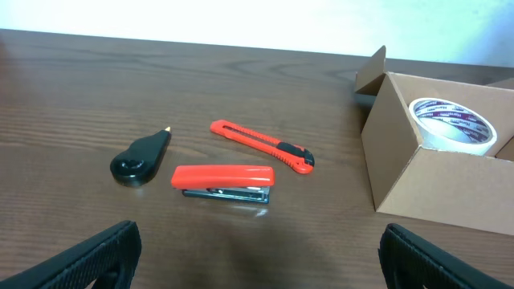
Query: If a tool must reach the red box cutter at <293, 155> from the side facing the roll at <455, 129>, is that left or right, from the camera's view? Answer in JSON.
Result: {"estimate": "right"}
Query: Suppose the image is rotated so its left edge becomes the top edge. Would the roll at <455, 129> be below or above the red box cutter at <293, 155>? Answer in JSON.
Result: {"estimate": "below"}
